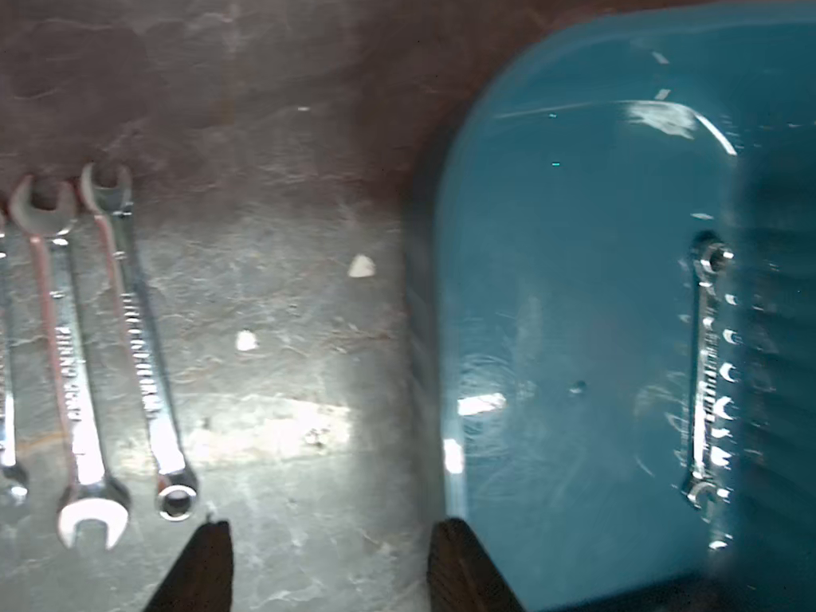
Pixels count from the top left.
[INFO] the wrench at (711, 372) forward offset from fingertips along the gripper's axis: 11.5 cm.
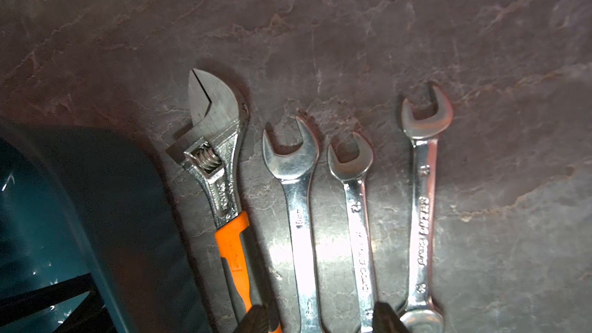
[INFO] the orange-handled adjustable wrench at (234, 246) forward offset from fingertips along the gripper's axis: 5.9 cm.
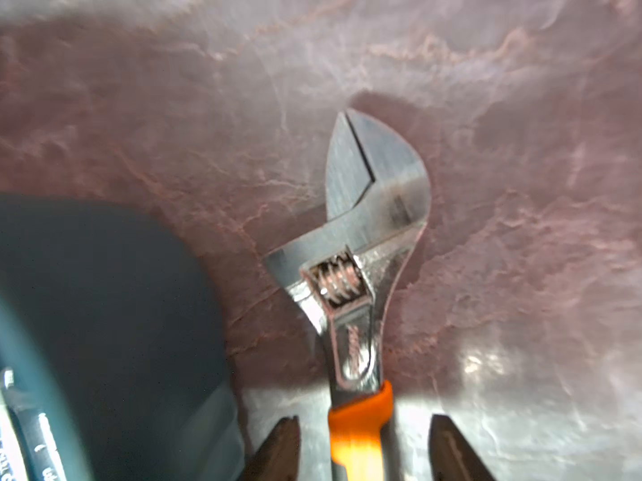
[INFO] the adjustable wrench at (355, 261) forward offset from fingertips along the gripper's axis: 2.2 cm.
